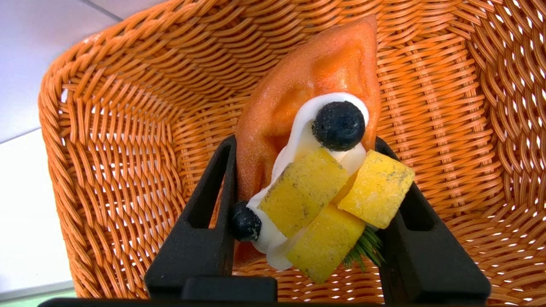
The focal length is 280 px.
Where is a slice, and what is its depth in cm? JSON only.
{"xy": [372, 201], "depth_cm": 8.1}
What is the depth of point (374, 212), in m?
0.080
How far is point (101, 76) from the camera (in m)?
0.176
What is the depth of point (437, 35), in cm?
18.5
